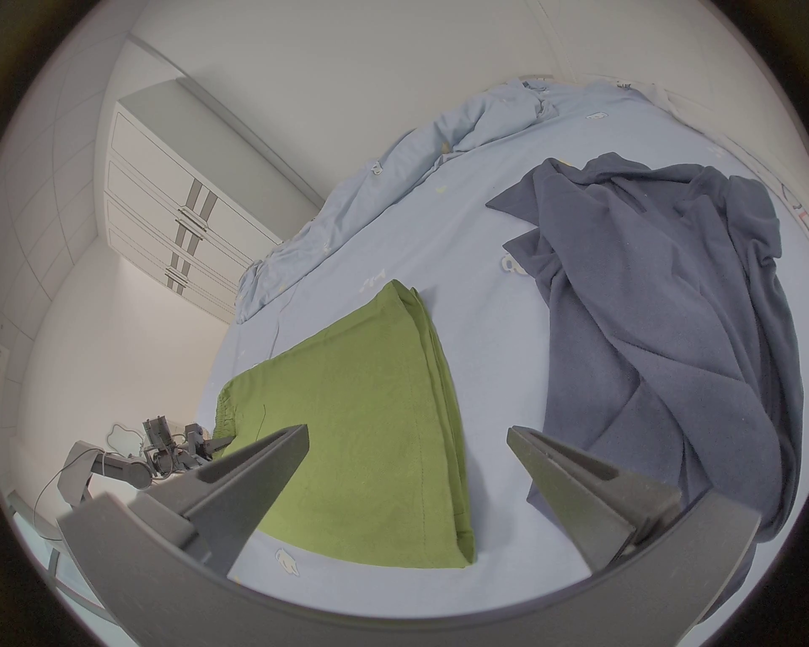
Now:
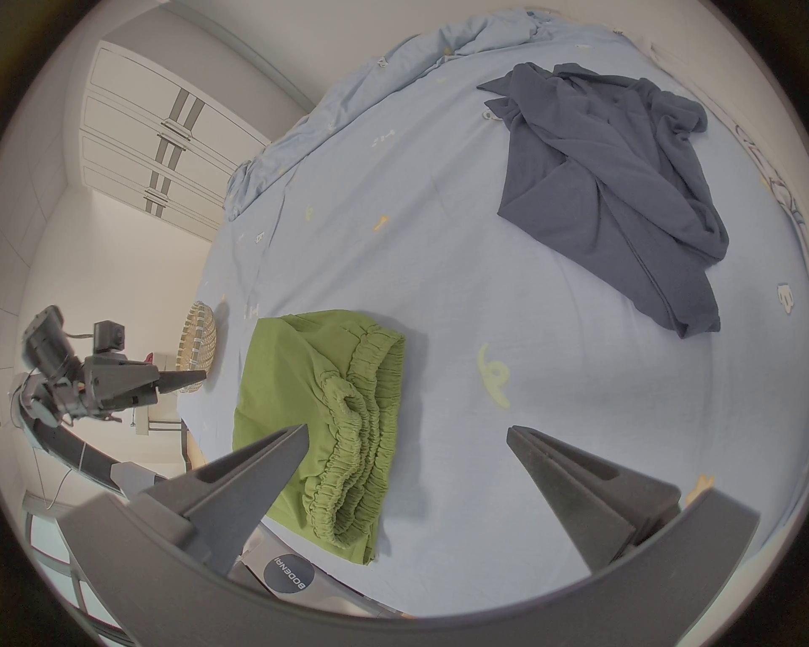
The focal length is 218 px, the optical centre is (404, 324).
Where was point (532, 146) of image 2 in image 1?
[587, 347]
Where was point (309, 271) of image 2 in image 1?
hidden
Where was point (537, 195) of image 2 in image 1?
hidden
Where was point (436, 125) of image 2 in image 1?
[435, 275]
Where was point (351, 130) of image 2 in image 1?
[345, 256]
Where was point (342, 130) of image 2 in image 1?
[337, 252]
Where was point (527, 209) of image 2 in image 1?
hidden
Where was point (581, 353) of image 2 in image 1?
out of view
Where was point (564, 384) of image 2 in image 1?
out of view
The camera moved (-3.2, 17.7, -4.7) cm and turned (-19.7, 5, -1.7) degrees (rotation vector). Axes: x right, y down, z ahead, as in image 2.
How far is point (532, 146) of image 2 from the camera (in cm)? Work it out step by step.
Same point in image 1: (587, 347)
Lens distortion: too large to triangulate
Estimated depth ~ 18.1 cm
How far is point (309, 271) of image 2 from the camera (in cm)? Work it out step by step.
Same point in image 1: hidden, so can't triangulate
Estimated depth ~ 32.5 cm
